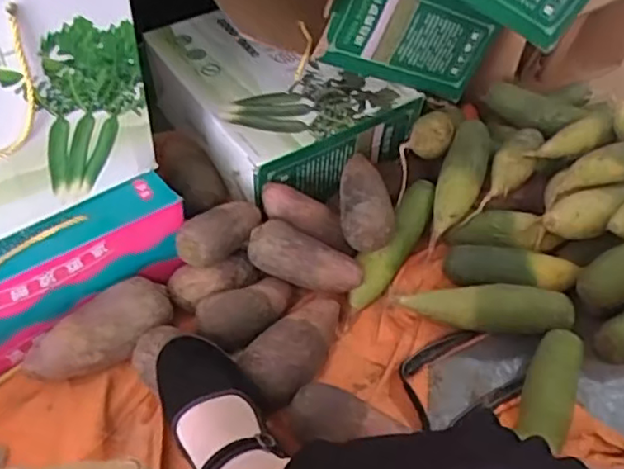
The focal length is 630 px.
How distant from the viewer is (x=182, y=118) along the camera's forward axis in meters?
0.99

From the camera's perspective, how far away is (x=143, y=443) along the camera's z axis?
66.3 cm

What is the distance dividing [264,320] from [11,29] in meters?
0.40

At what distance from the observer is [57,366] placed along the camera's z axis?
2.224 feet

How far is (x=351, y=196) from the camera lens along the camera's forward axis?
2.599ft

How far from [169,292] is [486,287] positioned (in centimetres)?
38.8

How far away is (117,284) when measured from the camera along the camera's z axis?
72.0 cm

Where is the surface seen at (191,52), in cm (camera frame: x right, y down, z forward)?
(-18.2, -27.4, 95.3)

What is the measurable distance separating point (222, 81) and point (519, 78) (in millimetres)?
567

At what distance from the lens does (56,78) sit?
0.61 meters

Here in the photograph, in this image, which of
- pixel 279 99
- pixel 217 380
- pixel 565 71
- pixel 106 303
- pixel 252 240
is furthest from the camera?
pixel 565 71

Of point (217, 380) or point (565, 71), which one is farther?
point (565, 71)

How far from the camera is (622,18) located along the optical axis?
112.5 cm

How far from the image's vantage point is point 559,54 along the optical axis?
1.10 meters

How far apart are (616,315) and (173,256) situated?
0.55 meters

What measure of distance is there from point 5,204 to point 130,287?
15.6 cm

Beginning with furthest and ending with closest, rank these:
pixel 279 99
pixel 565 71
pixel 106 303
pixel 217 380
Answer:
pixel 565 71, pixel 279 99, pixel 106 303, pixel 217 380

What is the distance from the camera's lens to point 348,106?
34.40 inches

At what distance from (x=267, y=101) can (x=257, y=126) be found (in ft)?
0.18

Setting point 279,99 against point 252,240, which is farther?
point 279,99

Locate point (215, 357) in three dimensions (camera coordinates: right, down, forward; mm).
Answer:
(-98, 126, 646)

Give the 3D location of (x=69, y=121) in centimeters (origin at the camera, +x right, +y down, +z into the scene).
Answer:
(-24.9, -11.6, 65.2)

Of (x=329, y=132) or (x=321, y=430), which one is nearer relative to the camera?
(x=321, y=430)
